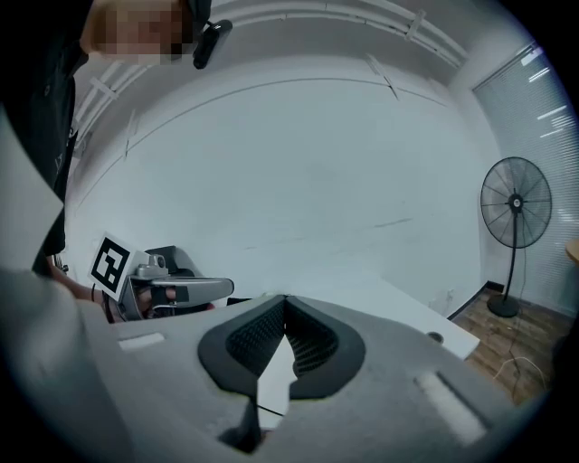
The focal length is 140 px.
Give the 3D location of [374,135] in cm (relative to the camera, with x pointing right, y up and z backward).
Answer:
(55.9, 59.2, -66.9)

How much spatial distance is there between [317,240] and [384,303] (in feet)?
1.405

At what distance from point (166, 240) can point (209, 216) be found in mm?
393

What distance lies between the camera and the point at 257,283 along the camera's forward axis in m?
0.718

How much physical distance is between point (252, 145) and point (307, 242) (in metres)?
0.635

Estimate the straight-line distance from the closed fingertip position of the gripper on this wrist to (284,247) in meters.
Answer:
0.604

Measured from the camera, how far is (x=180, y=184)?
73.9 cm

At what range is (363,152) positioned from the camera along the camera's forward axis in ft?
2.223

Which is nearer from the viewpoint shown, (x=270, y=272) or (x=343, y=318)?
(x=343, y=318)

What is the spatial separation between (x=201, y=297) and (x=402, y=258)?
3.180ft

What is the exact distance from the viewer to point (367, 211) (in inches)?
26.91

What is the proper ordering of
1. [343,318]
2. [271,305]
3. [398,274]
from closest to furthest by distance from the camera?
[343,318] < [271,305] < [398,274]

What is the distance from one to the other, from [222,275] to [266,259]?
286 mm

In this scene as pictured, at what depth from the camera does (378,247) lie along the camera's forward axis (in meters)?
0.682

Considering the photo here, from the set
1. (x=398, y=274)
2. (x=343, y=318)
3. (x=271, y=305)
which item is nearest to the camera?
(x=343, y=318)

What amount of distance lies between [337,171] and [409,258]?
0.691 meters

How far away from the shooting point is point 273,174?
27.83 inches

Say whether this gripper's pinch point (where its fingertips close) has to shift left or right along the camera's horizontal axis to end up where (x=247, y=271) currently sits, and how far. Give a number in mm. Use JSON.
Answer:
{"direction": "left", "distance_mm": 205}

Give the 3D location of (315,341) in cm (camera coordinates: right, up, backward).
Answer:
(1.8, -6.9, -6.9)

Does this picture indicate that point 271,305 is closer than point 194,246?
Yes

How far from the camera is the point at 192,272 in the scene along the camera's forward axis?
687 mm

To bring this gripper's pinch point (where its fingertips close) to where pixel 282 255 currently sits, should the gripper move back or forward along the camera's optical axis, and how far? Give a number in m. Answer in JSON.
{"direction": "forward", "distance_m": 0.603}

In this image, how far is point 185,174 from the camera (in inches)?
28.97

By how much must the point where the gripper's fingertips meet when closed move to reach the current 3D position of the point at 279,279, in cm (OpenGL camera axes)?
(-3.0, -22.0, -60.5)

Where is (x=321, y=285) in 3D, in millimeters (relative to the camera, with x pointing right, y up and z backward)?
(193, -305, -701)

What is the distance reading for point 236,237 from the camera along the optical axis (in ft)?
2.370

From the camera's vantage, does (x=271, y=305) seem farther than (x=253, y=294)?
No
